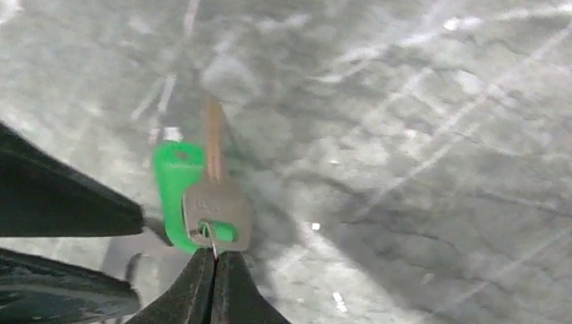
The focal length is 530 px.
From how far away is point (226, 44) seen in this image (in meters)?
0.178

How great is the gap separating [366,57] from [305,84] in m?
0.021

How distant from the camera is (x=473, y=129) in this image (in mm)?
138

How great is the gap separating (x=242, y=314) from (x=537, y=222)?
0.079 m

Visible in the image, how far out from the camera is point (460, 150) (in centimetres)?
14.0

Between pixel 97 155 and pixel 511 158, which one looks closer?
pixel 511 158

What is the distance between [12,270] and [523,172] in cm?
12.9

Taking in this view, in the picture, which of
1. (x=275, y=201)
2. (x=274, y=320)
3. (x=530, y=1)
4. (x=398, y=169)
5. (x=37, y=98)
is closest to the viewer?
(x=274, y=320)

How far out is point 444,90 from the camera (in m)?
0.140

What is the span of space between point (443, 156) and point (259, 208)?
0.064m

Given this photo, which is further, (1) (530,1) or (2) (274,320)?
(1) (530,1)

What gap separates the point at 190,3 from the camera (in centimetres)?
18.5

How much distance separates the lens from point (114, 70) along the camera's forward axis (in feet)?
0.695

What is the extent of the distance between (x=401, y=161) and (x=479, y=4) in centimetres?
4.3

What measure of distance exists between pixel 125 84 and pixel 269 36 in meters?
0.072

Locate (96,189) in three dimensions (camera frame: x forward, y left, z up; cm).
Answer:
(16.3, 6.0, -0.9)

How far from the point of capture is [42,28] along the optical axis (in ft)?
0.776

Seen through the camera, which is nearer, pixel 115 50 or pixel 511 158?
pixel 511 158

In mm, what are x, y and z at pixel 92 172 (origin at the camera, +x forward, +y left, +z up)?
(229, 86, -5)

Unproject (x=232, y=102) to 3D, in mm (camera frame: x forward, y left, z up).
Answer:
(180, 18, 20)

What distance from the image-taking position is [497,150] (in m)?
0.135

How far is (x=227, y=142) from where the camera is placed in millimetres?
183

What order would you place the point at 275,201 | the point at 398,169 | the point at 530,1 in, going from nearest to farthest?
the point at 530,1 < the point at 398,169 < the point at 275,201
